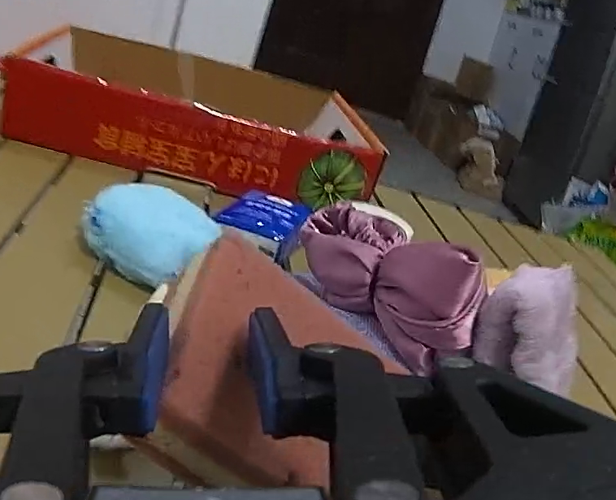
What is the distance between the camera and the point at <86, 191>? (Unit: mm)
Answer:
about 433 mm
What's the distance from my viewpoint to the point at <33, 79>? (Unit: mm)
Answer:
about 447 mm
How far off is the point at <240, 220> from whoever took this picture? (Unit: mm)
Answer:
about 424 mm
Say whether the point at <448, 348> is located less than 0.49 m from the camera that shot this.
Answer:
yes
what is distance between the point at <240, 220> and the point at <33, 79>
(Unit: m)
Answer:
about 0.213 m
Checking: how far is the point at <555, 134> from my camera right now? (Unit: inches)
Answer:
about 104.4 in
